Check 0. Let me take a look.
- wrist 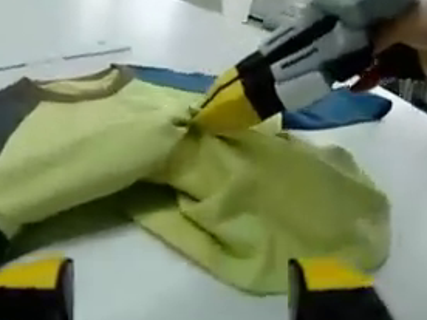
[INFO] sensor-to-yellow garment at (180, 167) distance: 22 centimetres.
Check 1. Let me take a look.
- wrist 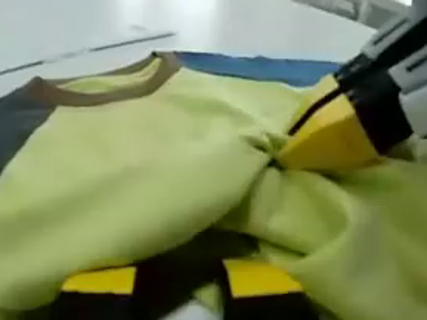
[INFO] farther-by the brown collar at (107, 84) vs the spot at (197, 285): 12 centimetres.
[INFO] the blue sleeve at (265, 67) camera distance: 31 centimetres.
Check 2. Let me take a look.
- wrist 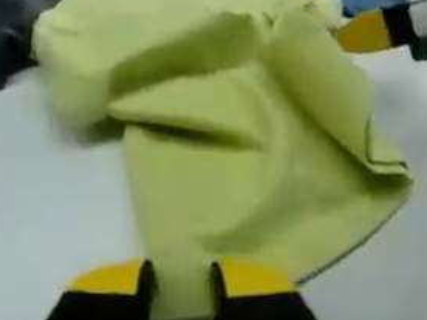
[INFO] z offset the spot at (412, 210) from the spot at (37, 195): 4 centimetres.
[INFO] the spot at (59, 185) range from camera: 14 centimetres.
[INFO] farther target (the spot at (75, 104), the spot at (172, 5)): The spot at (172, 5).
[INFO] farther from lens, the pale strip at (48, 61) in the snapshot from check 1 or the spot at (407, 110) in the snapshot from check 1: The pale strip at (48, 61) in the snapshot from check 1.
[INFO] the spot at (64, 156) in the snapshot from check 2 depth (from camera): 15 centimetres.
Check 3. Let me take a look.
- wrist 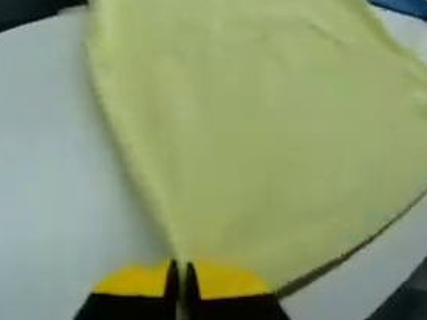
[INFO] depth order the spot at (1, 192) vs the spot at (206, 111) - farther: The spot at (206, 111).
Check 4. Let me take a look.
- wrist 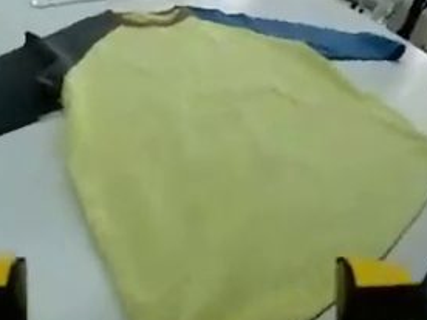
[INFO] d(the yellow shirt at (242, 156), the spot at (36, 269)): 18 centimetres.
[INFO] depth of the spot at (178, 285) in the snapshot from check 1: 12 centimetres.
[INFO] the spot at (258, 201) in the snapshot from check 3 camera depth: 17 centimetres.
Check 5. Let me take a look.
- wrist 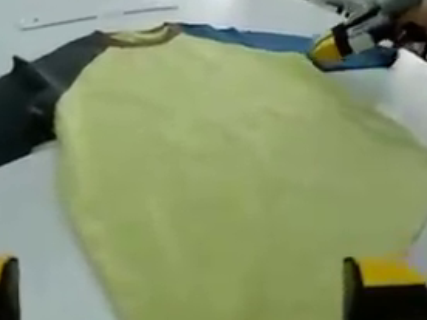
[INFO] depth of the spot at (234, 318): 17 centimetres.
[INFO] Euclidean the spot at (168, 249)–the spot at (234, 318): 6 centimetres.
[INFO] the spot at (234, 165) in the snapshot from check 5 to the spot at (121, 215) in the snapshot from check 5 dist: 10 centimetres.
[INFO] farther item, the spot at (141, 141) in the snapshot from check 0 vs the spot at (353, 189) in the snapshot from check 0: The spot at (353, 189) in the snapshot from check 0.
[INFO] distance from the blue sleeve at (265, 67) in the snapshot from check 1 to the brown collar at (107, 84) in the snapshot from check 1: 16 centimetres.
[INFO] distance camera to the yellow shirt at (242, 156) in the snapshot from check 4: 27 centimetres.
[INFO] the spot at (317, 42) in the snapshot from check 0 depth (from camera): 20 centimetres.
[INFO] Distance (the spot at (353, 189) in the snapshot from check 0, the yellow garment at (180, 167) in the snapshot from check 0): 13 centimetres.
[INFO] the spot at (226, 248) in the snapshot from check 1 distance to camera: 14 centimetres.
